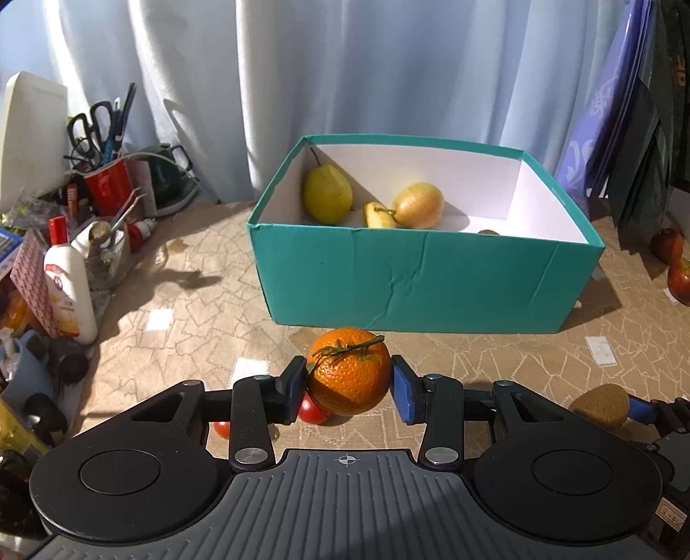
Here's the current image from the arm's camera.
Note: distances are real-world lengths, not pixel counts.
Judging from the image, how far is point (233, 163) from point (397, 332)?

It comes to 38.3 cm.

Judging from the image, how far is point (362, 257) from point (588, 320)?

It comes to 26.9 cm.

Judging from the image, how far is point (151, 50) from point (108, 163)?

It comes to 18.3 cm.

Point (397, 332) is how far from the camera?

28.5 cm from the camera.

